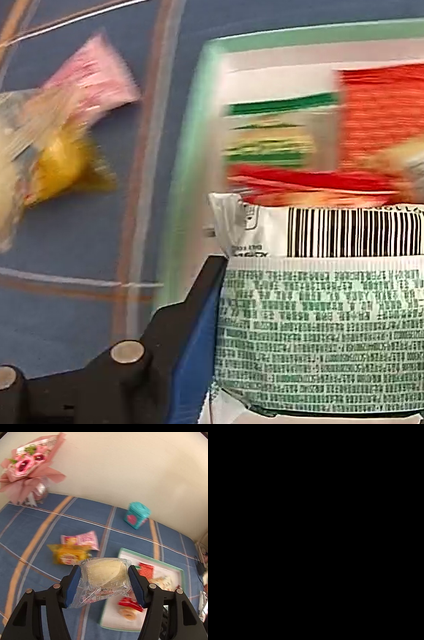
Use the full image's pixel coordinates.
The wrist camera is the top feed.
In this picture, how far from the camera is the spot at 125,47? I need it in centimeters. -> 32.8 centimeters
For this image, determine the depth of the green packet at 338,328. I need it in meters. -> 0.099 meters
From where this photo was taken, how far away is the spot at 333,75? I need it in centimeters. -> 24.1 centimeters
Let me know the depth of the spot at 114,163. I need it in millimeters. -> 298 millimeters
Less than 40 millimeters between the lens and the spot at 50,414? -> No
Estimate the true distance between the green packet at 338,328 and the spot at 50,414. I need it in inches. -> 2.6 inches
